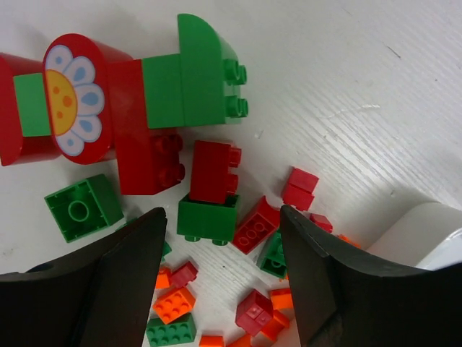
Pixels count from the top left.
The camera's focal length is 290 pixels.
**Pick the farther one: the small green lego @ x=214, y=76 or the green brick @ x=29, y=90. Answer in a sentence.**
Comparing the green brick @ x=29, y=90 and the small green lego @ x=214, y=76, the more distant object is the green brick.

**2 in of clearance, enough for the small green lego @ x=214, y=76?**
yes

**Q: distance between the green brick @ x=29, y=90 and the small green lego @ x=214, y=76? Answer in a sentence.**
The distance of the green brick @ x=29, y=90 from the small green lego @ x=214, y=76 is about 10.0 cm.

